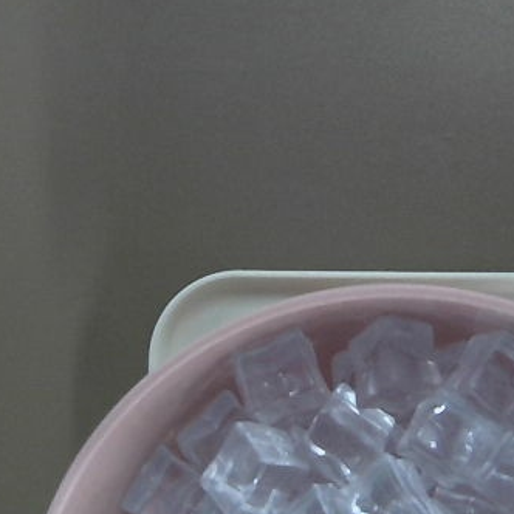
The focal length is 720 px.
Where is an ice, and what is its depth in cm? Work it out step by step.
Pixel: (166, 493)
Opposite edges: (139, 474), (190, 512)
Size in the image = sqrt((190 - 139)^2 + (512 - 474)^2) = 64 px
True size: about 2.0 cm
Distance from the camera = focal length * true size / size in the image = 720 * 2.0 / 64 = 22.5 cm
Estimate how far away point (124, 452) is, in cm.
21.6
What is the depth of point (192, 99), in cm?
29.5
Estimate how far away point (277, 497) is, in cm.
21.7
